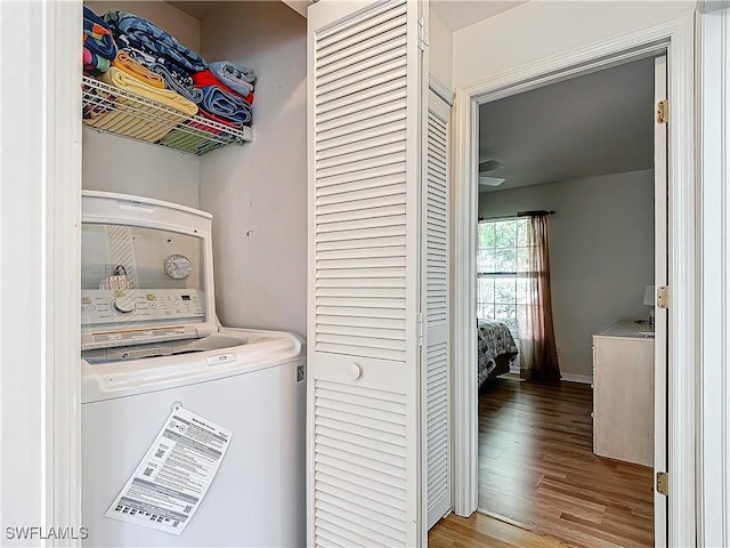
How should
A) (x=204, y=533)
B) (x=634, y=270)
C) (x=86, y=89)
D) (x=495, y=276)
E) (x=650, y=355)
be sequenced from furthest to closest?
(x=495, y=276), (x=634, y=270), (x=650, y=355), (x=86, y=89), (x=204, y=533)

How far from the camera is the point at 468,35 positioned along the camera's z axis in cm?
198

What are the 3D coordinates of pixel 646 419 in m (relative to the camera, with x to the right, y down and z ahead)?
(1.80, 0.93, 2.66)

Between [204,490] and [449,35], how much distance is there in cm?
213

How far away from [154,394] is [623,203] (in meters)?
5.18

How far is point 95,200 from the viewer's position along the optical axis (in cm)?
144

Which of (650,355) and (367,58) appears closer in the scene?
(367,58)

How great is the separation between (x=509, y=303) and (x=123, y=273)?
4.81 meters

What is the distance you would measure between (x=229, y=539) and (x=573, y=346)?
4805 mm

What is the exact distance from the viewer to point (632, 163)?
4.34 m

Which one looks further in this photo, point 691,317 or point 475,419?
point 475,419

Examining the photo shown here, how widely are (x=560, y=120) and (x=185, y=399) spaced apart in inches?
125

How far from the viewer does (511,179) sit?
16.3 ft

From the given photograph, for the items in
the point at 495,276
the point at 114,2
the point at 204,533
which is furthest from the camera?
the point at 495,276

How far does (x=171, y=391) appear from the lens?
110 centimetres

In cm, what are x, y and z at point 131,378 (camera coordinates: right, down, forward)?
(-58, 26, 104)

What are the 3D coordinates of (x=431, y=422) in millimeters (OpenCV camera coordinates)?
(302, 674, 1876)

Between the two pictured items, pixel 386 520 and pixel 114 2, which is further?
pixel 114 2

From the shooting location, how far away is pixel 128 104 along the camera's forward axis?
1.53 metres

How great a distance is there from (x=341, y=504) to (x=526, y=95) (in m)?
2.57

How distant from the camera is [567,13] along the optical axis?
170cm

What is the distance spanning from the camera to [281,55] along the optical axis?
186cm

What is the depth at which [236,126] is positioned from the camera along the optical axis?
6.16ft
